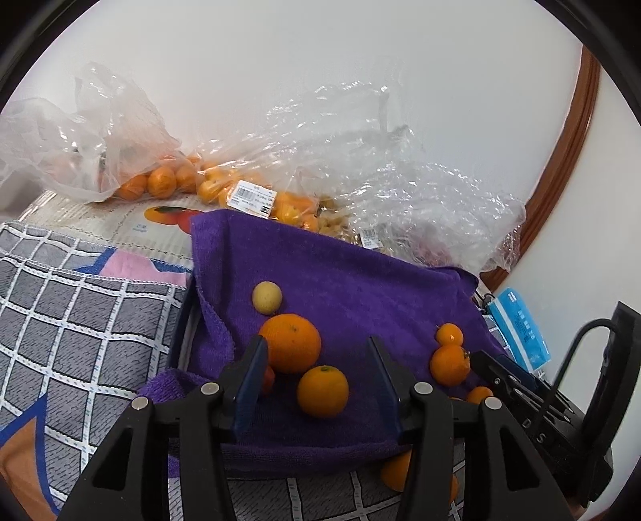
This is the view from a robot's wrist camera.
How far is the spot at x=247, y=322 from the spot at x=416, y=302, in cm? 21.0cm
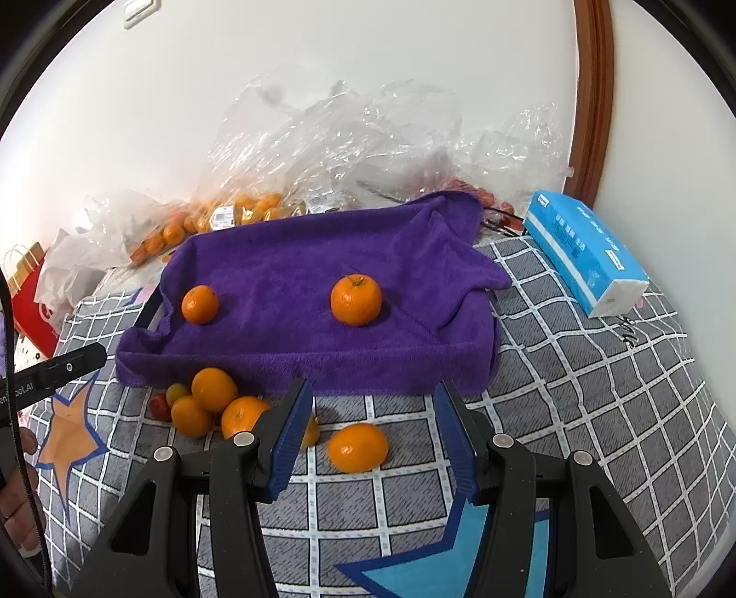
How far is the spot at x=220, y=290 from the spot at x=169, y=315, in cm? 6.6cm
